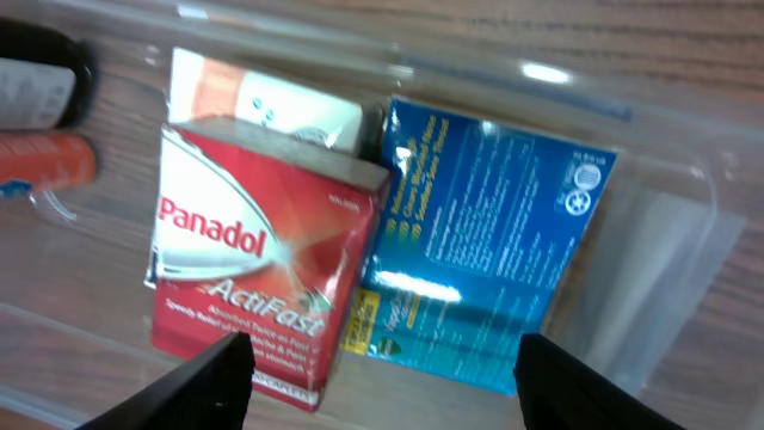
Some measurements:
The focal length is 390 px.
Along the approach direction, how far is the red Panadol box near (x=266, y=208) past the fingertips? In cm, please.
About 3.5 cm along the axis.
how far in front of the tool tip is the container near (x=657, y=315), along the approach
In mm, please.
73 mm ahead.
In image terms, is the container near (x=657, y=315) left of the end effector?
no
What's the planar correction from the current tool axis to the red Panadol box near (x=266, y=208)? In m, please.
It's 0.034 m left and 0.024 m up.
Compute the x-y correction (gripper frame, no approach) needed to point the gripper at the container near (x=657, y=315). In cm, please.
Go 13.0 cm right and 4.7 cm down.
